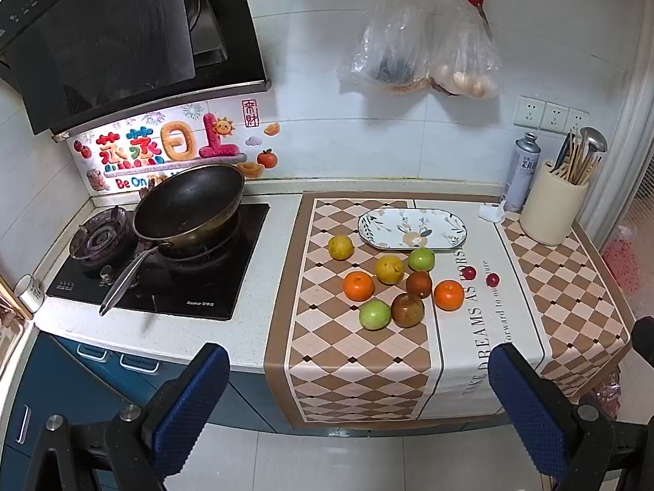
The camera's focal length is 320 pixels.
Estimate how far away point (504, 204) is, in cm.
87.8
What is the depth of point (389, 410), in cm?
66.1
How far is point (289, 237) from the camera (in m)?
0.796
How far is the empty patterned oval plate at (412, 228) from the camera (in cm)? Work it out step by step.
Real span ≈ 28.4 cm
Edges: (357, 226), (467, 231)
Span in pixels = √((467 - 357)² + (231 - 226)²) = 110 px
Depth = focal length × real span / span in pixels = 320 × 28.4 / 110 = 82.6 cm
